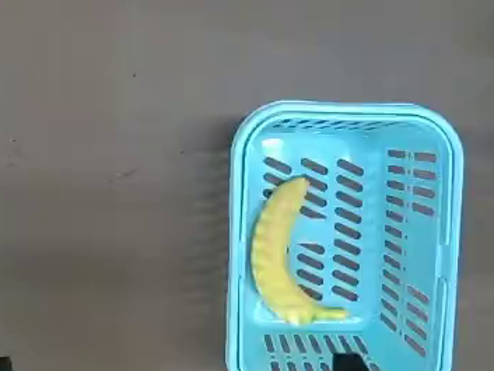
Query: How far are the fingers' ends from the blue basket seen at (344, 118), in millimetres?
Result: ~350 mm
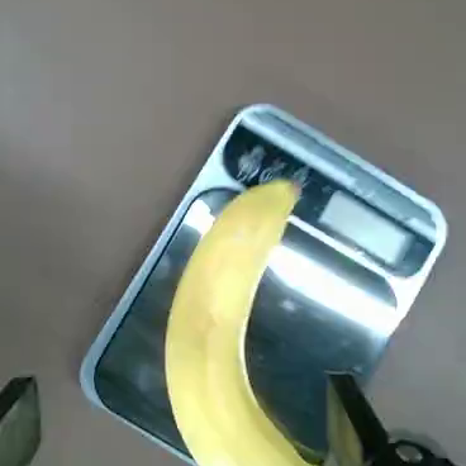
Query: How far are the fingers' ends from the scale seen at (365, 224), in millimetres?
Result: ~171 mm
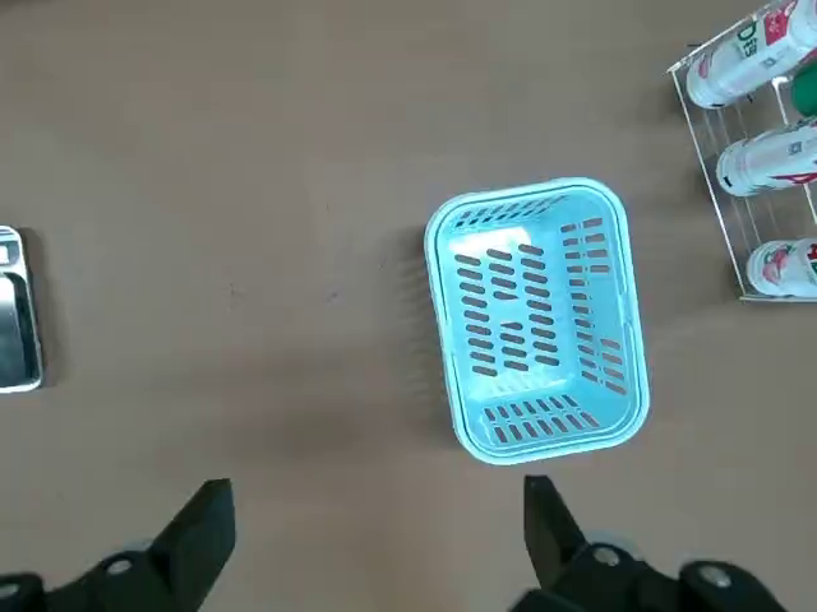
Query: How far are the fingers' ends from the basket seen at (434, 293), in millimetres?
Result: ~339 mm
